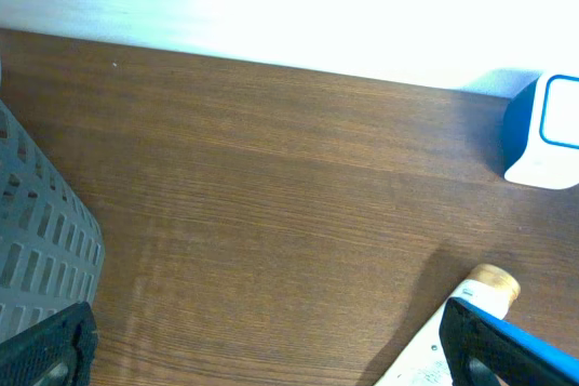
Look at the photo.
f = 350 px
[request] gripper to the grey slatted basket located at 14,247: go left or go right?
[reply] left
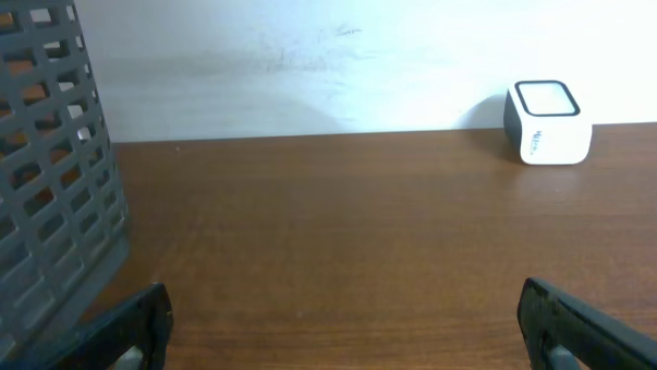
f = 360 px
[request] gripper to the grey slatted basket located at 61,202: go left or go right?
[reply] left
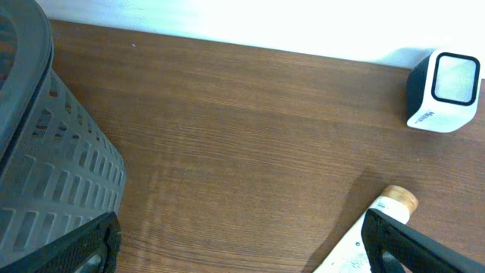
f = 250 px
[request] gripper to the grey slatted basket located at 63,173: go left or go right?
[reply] left
